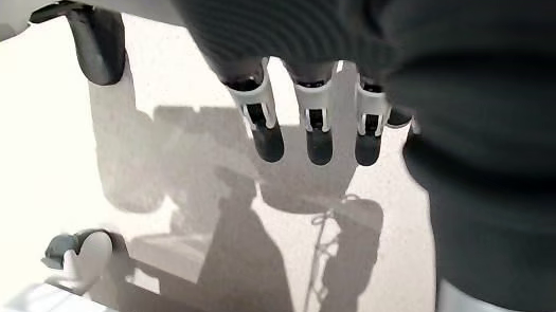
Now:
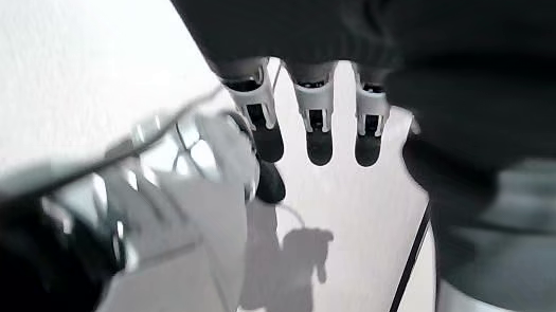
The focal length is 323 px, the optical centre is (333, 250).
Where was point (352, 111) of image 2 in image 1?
hidden
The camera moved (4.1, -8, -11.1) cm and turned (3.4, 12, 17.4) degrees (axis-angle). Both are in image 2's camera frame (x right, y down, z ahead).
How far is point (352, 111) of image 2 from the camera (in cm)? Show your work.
In image 1: hidden, so can't triangulate
Depth ≈ 68.0 cm
